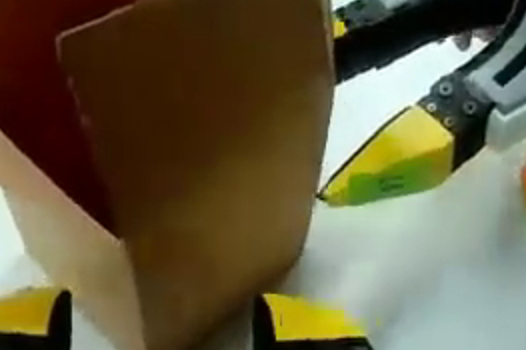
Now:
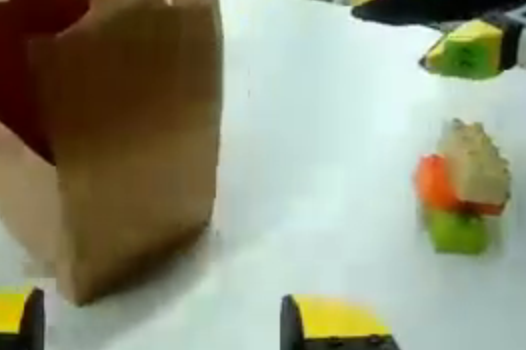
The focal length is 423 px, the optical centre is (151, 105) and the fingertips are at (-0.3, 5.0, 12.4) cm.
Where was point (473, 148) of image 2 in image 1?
out of view
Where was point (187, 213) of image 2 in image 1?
[281, 236]
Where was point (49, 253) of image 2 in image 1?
[103, 314]
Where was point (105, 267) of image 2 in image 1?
[182, 327]
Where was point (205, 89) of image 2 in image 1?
[307, 69]
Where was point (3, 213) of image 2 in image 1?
[35, 253]
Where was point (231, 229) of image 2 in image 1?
[327, 245]
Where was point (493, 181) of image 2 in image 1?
out of view
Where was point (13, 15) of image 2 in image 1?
out of view
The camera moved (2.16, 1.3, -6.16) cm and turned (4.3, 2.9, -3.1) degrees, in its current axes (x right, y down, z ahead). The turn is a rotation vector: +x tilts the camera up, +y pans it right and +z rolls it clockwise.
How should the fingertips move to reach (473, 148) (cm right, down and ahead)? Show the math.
Same point in image 1: out of view, so can't triangulate
Depth ≈ 19.7 cm
Right of the camera ≈ 19.1 cm
Down from the camera ≈ 2.5 cm
Offset = (right, down, depth) − fingertips = (19.1, 2.5, 19.7) − (-0.3, 5.0, 12.4) = (19.4, -2.5, 7.3) cm
Between the fingers? no
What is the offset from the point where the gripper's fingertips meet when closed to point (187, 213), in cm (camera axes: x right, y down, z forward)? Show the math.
Same point in image 1: (281, 236)
Lens distortion: too large to triangulate
Depth ≈ 22.1 cm
Right of the camera = (x − centre x) × depth / focal length = (187 − 151) × 22.1 / 423 = 1.9 cm
Down from the camera = (y − centre y) × depth / focal length = (213 − 105) × 22.1 / 423 = 5.6 cm
Offset = (right, down, depth) − fingertips = (1.9, 5.6, 22.1) − (-0.3, 5.0, 12.4) = (2.2, 0.6, 9.7) cm
Between the fingers? no
